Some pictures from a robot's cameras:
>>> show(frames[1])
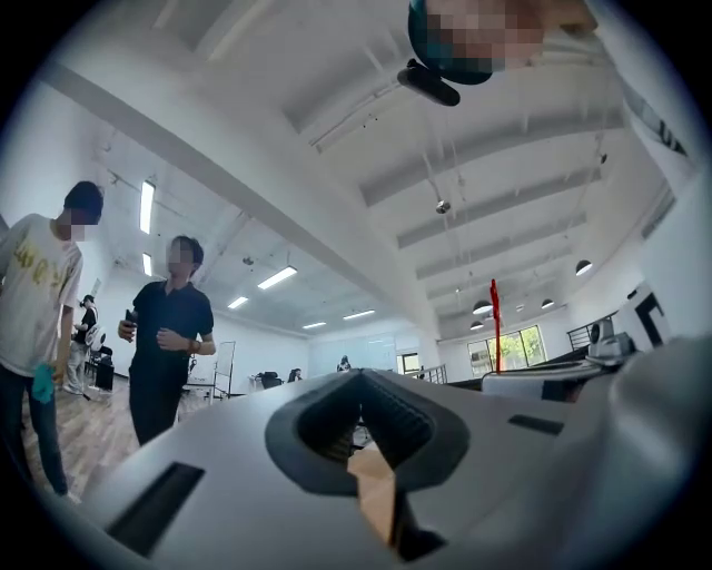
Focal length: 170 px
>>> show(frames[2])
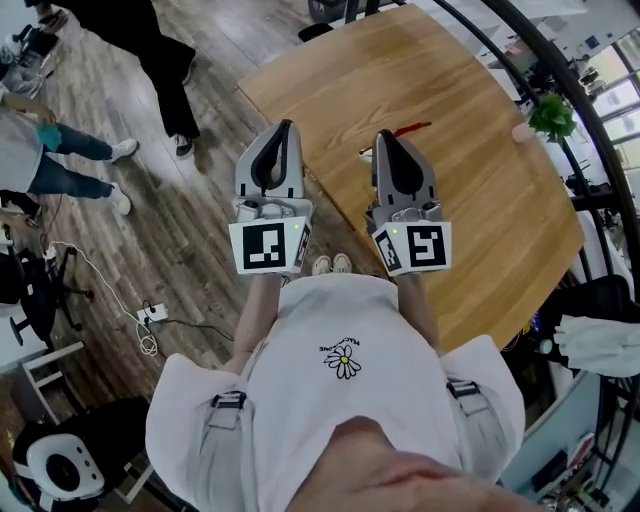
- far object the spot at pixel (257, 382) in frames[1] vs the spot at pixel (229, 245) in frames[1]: The spot at pixel (257, 382) in frames[1]
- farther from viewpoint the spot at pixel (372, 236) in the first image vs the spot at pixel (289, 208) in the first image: The spot at pixel (372, 236) in the first image
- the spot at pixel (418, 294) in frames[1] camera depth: 451 cm
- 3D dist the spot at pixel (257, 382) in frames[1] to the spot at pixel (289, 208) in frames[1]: 648 cm
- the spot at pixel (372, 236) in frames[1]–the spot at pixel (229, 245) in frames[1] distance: 304 cm
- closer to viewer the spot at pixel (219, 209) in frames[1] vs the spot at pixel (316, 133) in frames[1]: The spot at pixel (316, 133) in frames[1]
